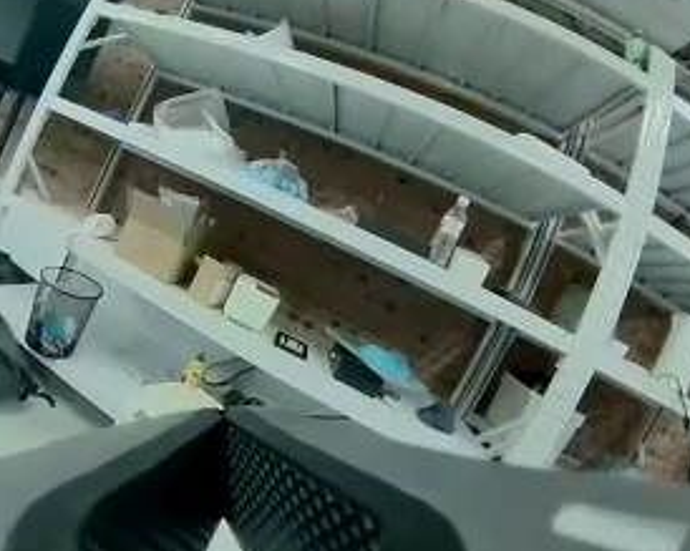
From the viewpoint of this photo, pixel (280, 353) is 107.4 centimetres away.
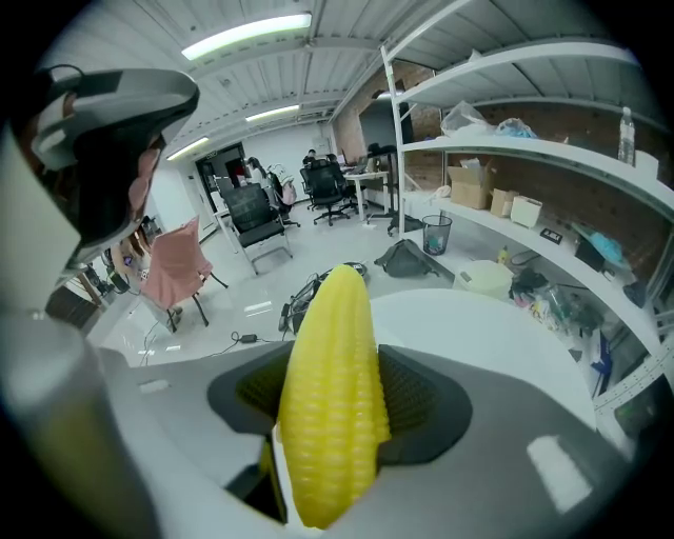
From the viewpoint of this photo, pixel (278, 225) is 162.0 centimetres away.
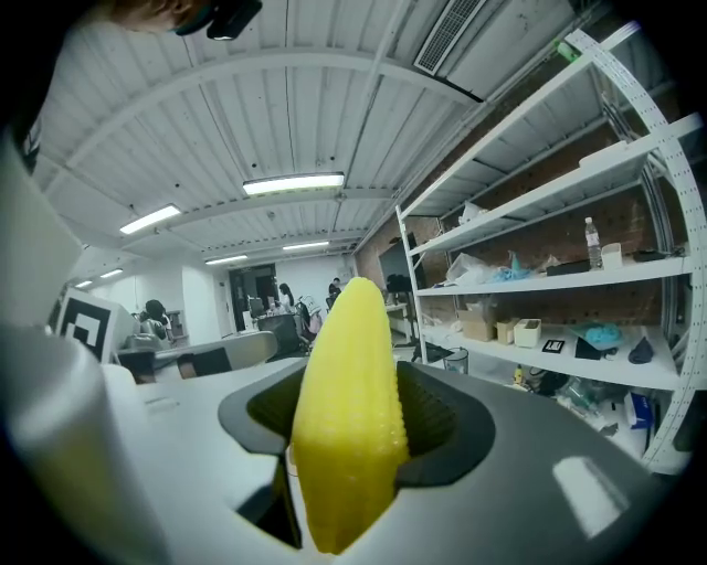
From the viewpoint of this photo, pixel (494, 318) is 92.1 centimetres away.
